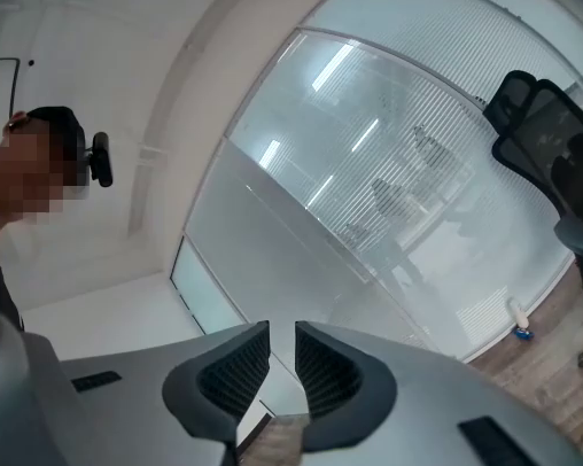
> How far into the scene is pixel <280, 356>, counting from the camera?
116.5 cm
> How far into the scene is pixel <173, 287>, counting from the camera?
190.8 cm
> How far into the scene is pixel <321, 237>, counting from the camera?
90.1 cm
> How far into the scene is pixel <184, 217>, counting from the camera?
149.5 cm
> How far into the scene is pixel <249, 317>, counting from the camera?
126.0 cm
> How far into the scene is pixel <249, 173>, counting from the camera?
108.0 cm
